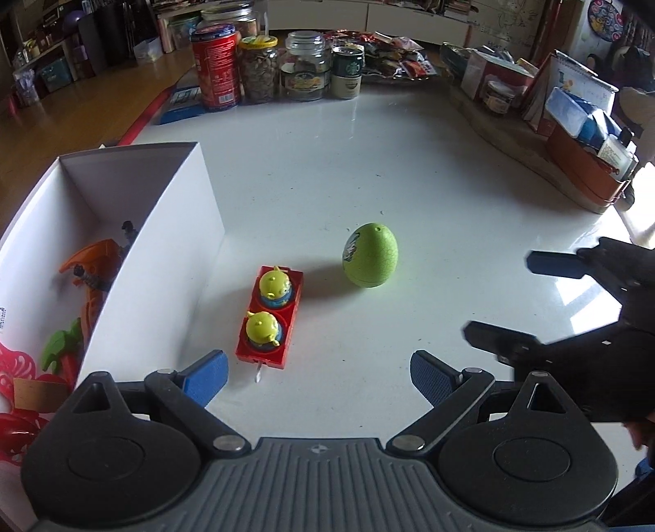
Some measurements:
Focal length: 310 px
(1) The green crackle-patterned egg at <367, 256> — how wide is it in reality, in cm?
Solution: roughly 4.7 centimetres
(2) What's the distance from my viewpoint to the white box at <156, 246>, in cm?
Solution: Around 18.1 centimetres.
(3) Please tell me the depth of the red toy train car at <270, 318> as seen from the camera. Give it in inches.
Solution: 8.8 inches.
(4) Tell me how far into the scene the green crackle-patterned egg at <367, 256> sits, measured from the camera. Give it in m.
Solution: Depth: 0.242 metres.
